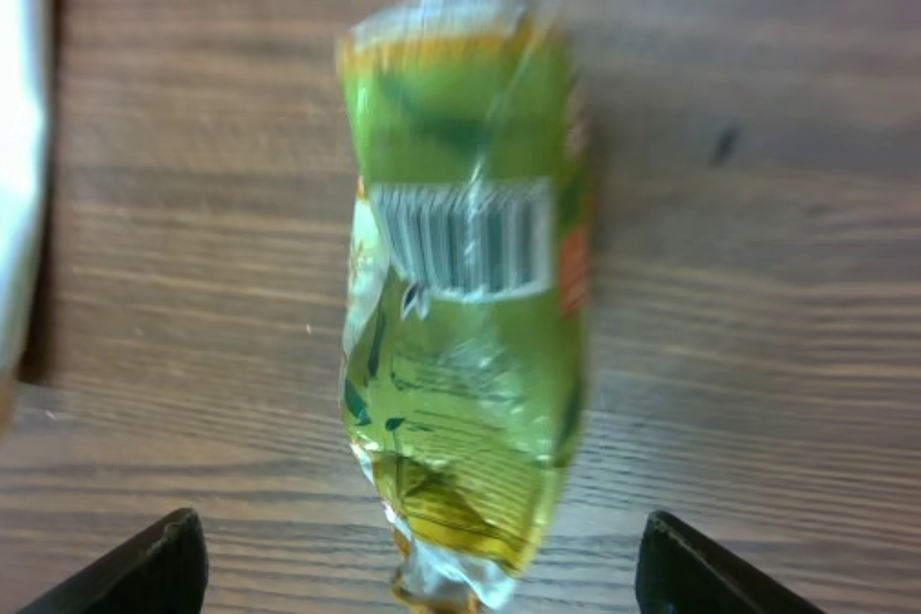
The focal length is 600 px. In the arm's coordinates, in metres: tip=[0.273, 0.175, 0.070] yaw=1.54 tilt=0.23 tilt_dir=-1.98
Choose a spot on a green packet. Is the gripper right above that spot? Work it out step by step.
Green packet: pixel (463, 393)
Spot straight below the gripper: (450, 445)
Error right in the image ≈ 0.003 m
Error up in the image ≈ 0.012 m
Image right, in the arm's axes = (cos(yaw), sin(yaw)) = (cos(1.54), sin(1.54)) = (0.031, 1.000)
Image up, in the arm's axes = (-sin(yaw), cos(yaw)) = (-1.000, 0.031)
Move = error right × image right + error up × image up = 0.003 × (0.031, 1.000) + 0.012 × (-1.000, 0.031) = (-0.012, 0.003) m
New position = tip + move = (0.273, 0.175) + (-0.012, 0.003) = (0.261, 0.178) m
Distance to move = √((-0.012)² + 0.003²) = 0.012 m
Lined up (within 0.02 m)? 0.012 < 0.02, so yes
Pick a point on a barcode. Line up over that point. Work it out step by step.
Barcode: pixel (470, 231)
Spot straight below the gripper: (450, 445)
Error right in the image ≈ 0.003 m
Error up in the image ≈ 0.045 m
Image right, in the arm's axes = (cos(yaw), sin(yaw)) = (cos(1.54), sin(1.54)) = (0.031, 1.000)
Image up, in the arm's axes = (-sin(yaw), cos(yaw)) = (-1.000, 0.031)
Move = error right × image right + error up × image up = 0.003 × (0.031, 1.000) + 0.045 × (-1.000, 0.031) = (-0.045, 0.004) m
New position = tip + move = (0.273, 0.175) + (-0.045, 0.004) = (0.228, 0.179) m
Distance to move = √((-0.045)² + 0.004²) = 0.045 m
Lined up before the move (within 0.02 m)? 0.045 ≥ 0.02, so no
